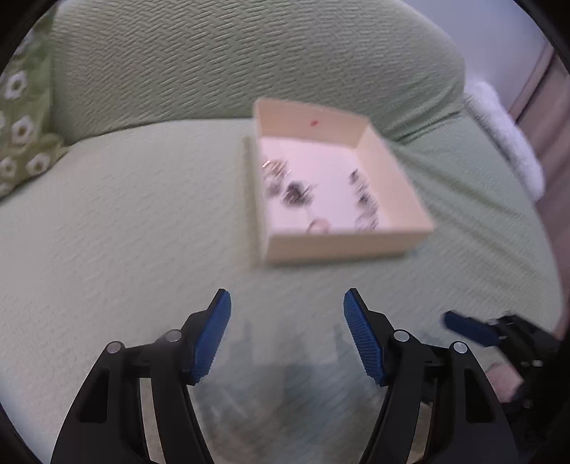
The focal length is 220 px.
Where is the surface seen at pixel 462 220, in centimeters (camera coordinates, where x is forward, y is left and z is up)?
(25.7, -27.6, 2.7)

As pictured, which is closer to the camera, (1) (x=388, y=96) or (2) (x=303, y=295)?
(2) (x=303, y=295)

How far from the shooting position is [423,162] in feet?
1.03

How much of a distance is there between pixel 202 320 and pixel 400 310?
177 millimetres

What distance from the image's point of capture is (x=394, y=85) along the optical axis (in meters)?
0.30

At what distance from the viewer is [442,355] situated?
62mm

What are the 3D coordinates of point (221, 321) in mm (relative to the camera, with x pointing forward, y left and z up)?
(99, 31, -41)

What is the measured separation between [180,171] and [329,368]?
23.8 centimetres

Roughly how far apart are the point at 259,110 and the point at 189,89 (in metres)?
0.13

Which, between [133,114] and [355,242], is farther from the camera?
[133,114]

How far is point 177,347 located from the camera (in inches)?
2.65

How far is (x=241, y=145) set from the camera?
25.6 centimetres

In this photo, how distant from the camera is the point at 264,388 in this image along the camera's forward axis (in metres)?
0.13

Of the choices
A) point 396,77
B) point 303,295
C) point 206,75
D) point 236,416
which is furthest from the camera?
point 396,77

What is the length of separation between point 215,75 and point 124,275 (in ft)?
0.97

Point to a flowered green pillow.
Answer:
[21,132]

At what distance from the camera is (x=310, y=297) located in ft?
0.56

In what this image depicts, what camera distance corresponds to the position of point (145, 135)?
24.0 centimetres

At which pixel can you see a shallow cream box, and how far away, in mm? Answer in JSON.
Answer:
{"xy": [342, 246], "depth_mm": 191}
